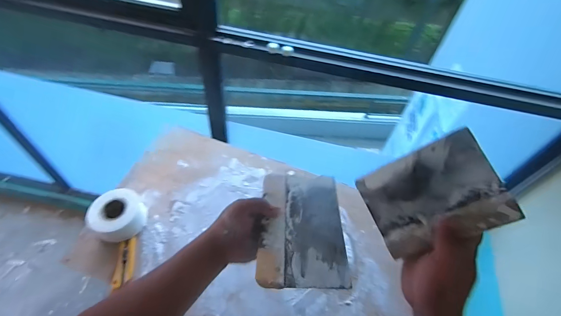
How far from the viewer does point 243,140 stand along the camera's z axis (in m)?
1.51

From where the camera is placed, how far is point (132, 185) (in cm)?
75.7

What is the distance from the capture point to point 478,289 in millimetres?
1400

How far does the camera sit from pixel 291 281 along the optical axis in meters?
0.38

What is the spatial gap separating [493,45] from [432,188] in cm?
185.9

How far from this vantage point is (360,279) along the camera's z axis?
67.9 cm

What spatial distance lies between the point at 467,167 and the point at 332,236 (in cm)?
19.3

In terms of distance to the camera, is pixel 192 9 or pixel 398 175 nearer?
pixel 398 175

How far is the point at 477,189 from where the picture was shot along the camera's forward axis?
34.0 centimetres

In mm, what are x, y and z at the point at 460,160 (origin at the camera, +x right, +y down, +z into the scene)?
(211, 3, 352)

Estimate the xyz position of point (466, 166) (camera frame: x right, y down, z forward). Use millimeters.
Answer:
(215, 10, 347)

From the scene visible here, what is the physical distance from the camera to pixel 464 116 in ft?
6.37

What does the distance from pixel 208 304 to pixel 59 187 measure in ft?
7.77

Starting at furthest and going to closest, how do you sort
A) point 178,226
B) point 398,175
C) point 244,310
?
1. point 178,226
2. point 244,310
3. point 398,175

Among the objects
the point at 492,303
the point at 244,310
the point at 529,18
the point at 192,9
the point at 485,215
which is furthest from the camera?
the point at 529,18

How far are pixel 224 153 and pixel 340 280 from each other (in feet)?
1.76

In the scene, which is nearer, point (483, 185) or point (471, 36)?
point (483, 185)

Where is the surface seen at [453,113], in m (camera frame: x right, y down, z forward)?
(1.152, -0.294, 2.001)

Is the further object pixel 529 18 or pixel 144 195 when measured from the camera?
pixel 529 18

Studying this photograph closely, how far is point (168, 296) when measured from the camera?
41.9 centimetres

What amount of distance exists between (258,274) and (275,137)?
3.872 ft

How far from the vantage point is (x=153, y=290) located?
41.1 cm

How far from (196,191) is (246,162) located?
15.2 centimetres
